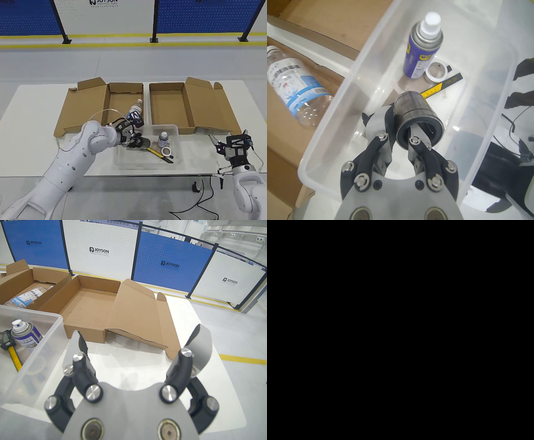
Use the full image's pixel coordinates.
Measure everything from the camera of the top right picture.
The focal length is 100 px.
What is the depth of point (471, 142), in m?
0.151
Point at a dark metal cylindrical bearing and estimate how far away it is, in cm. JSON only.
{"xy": [413, 116], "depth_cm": 10.3}
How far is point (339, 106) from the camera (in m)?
0.115
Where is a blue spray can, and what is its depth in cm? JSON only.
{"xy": [420, 53], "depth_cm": 13.0}
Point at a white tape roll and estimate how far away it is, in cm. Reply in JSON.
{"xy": [436, 71], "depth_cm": 21.6}
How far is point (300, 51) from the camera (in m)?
0.203
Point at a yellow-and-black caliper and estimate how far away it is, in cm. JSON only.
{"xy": [442, 85], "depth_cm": 21.5}
